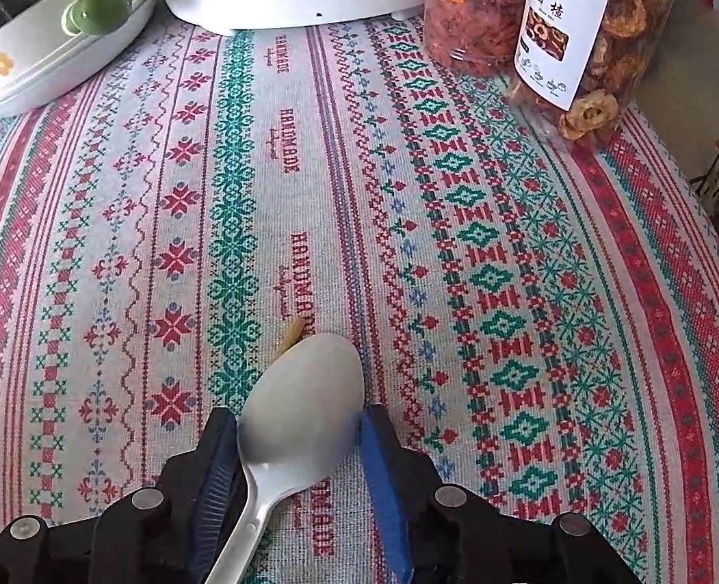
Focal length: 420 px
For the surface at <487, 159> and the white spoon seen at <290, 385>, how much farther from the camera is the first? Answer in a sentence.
Behind the white spoon seen at <290, 385>, at a greater camera distance, sits the surface at <487, 159>, by 4.9 cm.
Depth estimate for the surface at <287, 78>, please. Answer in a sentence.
From the viewpoint of this photo, the surface at <287, 78> is 19.2 cm away.
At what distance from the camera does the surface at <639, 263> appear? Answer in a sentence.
Seen from the camera, the surface at <639, 263> lies at a depth of 14.4 cm.
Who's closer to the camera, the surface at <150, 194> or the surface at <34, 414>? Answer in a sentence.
Between the surface at <150, 194> and the surface at <34, 414>, the one that comes first in depth is the surface at <34, 414>.
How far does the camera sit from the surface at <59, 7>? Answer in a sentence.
The depth at the surface at <59, 7> is 15.1 cm.
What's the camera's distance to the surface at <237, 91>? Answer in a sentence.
The camera sees the surface at <237, 91> at a depth of 19.0 cm.
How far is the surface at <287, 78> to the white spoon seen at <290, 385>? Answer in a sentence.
The vector from the surface at <287, 78> to the white spoon seen at <290, 385> has a length of 15.5 cm.
